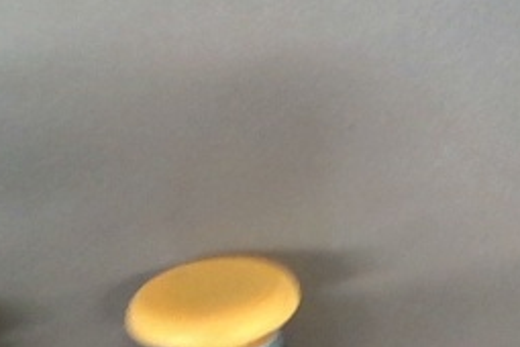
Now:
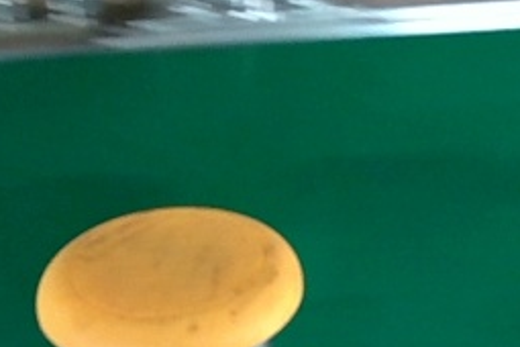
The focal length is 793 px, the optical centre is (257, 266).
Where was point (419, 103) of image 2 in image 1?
out of view
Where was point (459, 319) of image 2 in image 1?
out of view
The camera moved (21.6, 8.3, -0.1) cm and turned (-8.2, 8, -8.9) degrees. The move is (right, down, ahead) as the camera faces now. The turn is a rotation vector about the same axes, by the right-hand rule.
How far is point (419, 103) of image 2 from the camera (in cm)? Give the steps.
Match in image 1: out of view, so can't triangulate
Depth ≈ 16.4 cm
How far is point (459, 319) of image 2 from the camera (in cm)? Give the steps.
Match in image 1: out of view, so can't triangulate
Depth ≈ 18.7 cm
